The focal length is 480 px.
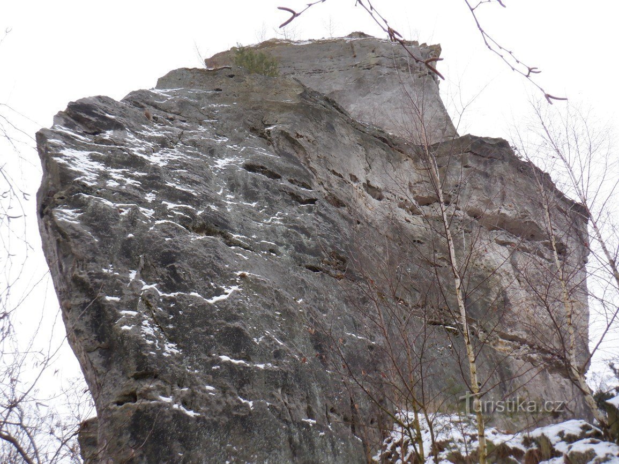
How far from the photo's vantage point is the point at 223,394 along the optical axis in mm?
5703

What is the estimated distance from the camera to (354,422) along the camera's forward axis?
6156 mm

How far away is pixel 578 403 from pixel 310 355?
6.24 meters

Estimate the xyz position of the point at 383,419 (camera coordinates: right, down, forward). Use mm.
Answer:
(1047, 2641, 6684)

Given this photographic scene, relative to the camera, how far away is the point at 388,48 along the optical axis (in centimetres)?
1791

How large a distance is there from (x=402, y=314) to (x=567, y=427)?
269 cm

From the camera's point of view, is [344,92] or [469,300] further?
[344,92]

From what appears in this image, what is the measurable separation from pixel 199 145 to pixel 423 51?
37.6 ft

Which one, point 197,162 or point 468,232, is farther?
point 468,232

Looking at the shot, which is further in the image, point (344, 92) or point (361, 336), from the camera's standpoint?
point (344, 92)

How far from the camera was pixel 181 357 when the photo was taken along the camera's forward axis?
19.1ft

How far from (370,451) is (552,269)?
22.2 ft

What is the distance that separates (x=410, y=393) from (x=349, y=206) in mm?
5990

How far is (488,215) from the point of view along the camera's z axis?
11867mm

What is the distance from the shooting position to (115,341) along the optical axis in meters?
5.68

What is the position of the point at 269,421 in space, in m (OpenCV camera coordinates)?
(-0.48, 2.28, 5.70)

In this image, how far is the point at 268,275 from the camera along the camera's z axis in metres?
7.53

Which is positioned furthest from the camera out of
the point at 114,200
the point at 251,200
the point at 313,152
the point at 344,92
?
the point at 344,92

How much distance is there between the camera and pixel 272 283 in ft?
24.1

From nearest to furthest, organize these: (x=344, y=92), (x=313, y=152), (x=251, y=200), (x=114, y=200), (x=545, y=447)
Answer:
1. (x=545, y=447)
2. (x=114, y=200)
3. (x=251, y=200)
4. (x=313, y=152)
5. (x=344, y=92)

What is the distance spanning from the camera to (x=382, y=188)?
1157 centimetres

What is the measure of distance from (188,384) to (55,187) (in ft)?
12.4

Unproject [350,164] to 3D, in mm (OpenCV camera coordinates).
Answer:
(967, -1597, 11289)
